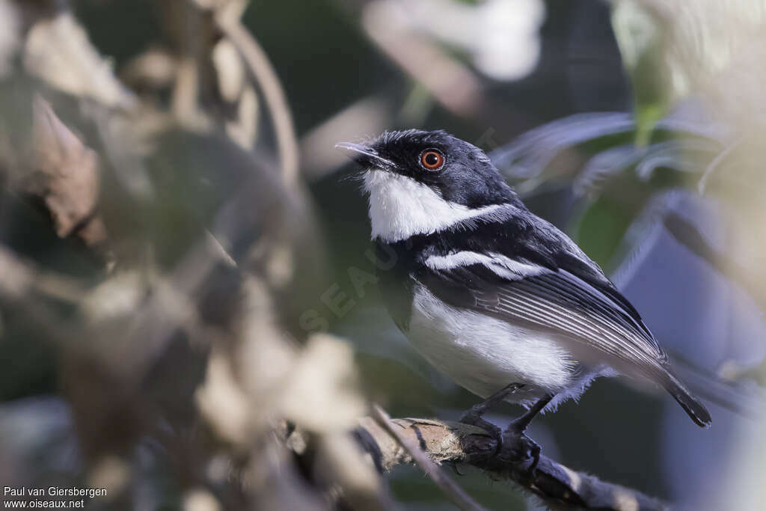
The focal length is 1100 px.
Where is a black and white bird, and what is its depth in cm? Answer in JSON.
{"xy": [497, 280], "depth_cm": 23.0}
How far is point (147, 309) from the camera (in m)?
0.205
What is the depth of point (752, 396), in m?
0.219
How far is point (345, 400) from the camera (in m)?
0.183
